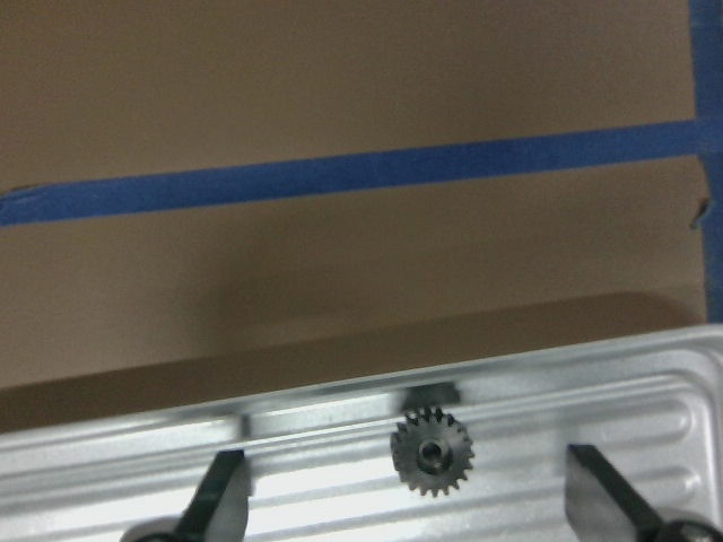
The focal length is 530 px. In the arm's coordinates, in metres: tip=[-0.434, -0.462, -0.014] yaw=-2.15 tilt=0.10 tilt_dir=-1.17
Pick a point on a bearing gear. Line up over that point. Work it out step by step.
Bearing gear: at (433, 452)
Spot straight below the gripper: (402, 460)
Error right in the image ≈ 0.006 m
Error up in the image ≈ 0.011 m
Image right, in the arm's axes = (cos(yaw), sin(yaw)) = (cos(-2.15), sin(-2.15)) = (-0.547, -0.837)
Image up, in the arm's axes = (-sin(yaw), cos(yaw)) = (0.837, -0.547)
Move = error right * image right + error up * image up = 0.006 * (-0.547, -0.837) + 0.011 * (0.837, -0.547) = (0.006, -0.011) m
New position = tip + move = (-0.434, -0.462) + (0.006, -0.011) = (-0.428, -0.473) m
Length of the move = sqrt(0.006^2 + (-0.011)^2) = 0.013 m
Lined up before the move (within 0.02 m)? 0.013 < 0.02, so yes
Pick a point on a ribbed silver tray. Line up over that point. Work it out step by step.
Ribbed silver tray: at (638, 398)
Spot straight below the gripper: (402, 460)
Error right in the image ≈ 0.067 m
Error up in the image ≈ 0.020 m
Image right, in the arm's axes = (cos(yaw), sin(yaw)) = (cos(-2.15), sin(-2.15)) = (-0.547, -0.837)
Image up, in the arm's axes = (-sin(yaw), cos(yaw)) = (0.837, -0.547)
Move = error right * image right + error up * image up = 0.067 * (-0.547, -0.837) + 0.020 * (0.837, -0.547) = (-0.020, -0.067) m
New position = tip + move = (-0.434, -0.462) + (-0.020, -0.067) = (-0.454, -0.529) m
Length of the move = sqrt((-0.020)^2 + (-0.067)^2) = 0.070 m
Lined up before the move (within 0.02 m)? 0.070 >= 0.02, so no
